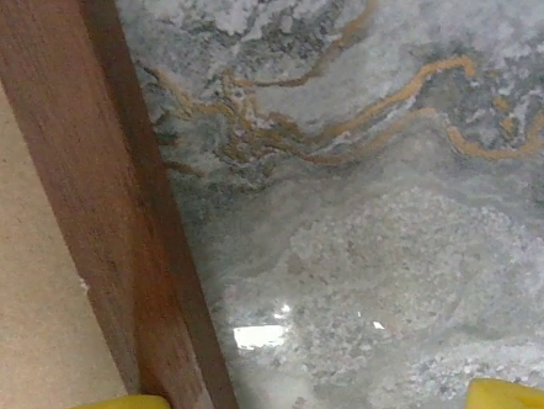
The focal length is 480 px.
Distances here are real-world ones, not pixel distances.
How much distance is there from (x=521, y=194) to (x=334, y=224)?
38mm

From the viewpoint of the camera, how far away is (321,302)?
10.0 centimetres

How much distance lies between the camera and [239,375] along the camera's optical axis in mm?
105

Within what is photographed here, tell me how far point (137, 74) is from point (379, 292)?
0.063 metres

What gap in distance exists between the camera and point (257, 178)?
92 mm

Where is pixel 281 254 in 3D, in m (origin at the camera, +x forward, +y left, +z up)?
(0.096, -0.002, -0.010)

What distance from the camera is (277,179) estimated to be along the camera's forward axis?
9.2 cm

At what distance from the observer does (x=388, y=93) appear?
8.6cm

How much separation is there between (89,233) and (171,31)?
0.037 m

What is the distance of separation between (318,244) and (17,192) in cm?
5.7

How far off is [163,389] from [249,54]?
6.4cm

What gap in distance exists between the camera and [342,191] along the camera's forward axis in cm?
9.2

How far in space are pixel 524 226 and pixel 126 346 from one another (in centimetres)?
8.1

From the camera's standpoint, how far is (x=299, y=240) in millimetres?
95

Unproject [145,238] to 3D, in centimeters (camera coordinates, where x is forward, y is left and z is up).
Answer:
(8.3, 2.1, -0.6)

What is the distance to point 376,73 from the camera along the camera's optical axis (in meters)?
0.085

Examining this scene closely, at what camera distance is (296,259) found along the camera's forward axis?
97 mm

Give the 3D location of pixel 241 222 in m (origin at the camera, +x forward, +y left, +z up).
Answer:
(0.094, 0.006, -0.004)
